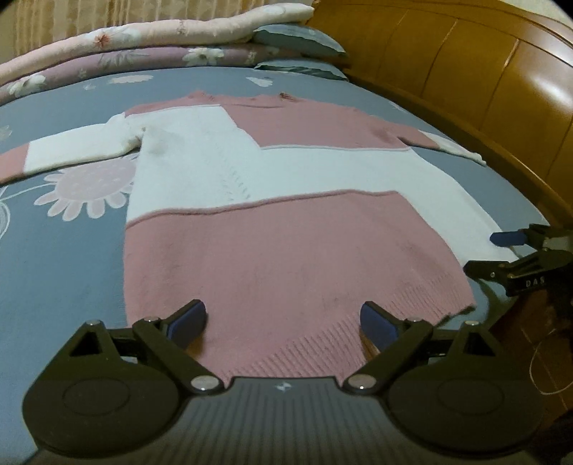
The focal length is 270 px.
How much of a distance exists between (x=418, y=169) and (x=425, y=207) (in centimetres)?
11.0

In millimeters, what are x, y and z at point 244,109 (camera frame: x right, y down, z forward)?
(-67, -232, 422)

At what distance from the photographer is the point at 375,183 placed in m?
0.304

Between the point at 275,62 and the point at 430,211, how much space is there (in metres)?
0.982

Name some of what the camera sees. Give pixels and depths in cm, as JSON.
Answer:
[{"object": "headboard", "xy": [483, 72], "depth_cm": 51.7}, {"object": "bed", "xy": [64, 271], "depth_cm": 14.5}]

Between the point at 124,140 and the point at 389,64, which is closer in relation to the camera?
the point at 124,140

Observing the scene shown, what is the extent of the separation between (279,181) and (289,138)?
12.1 centimetres

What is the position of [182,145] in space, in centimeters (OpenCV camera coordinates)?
(-11.9, -11.6, 28.8)

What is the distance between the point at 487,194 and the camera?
40.5cm

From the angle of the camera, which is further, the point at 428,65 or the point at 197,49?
the point at 197,49

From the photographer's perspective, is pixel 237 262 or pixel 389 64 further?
pixel 389 64

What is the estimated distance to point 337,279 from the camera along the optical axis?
0.186 meters

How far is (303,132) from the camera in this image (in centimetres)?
38.0

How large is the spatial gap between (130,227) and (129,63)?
953 mm

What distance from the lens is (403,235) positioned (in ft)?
0.786

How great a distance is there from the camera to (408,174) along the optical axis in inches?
13.61

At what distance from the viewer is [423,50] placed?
0.681m

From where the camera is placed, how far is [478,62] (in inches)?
20.47
